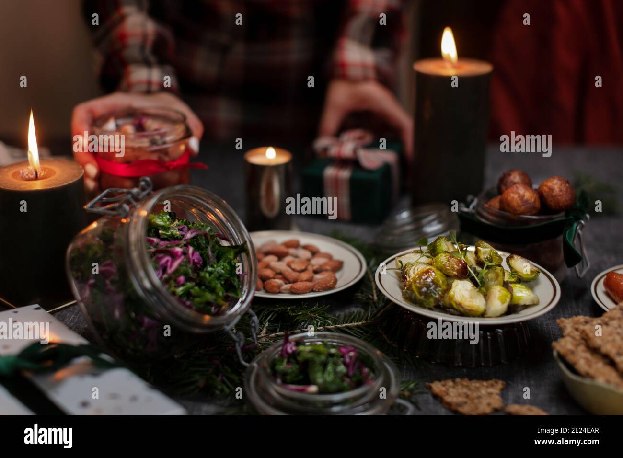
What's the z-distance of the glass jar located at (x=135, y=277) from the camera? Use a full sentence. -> Along the camera's viewing axis, the glass jar located at (x=135, y=277) is 69.0 cm out.
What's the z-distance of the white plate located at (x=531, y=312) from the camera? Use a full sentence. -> Along the camera's viewing axis, the white plate located at (x=531, y=312) is 73.8 cm out.
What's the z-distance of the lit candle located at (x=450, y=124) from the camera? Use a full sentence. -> Along the camera's viewing axis, the lit candle located at (x=450, y=124) is 96.0 cm out.
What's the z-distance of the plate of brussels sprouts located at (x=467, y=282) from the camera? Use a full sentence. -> Along the camera's viewing axis, the plate of brussels sprouts located at (x=467, y=282) is 74.8 cm out.
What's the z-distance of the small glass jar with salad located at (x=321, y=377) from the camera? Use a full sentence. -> Along the camera's viewing axis, the small glass jar with salad located at (x=321, y=377) is 68.6 cm out.
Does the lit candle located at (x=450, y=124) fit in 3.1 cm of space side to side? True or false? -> False
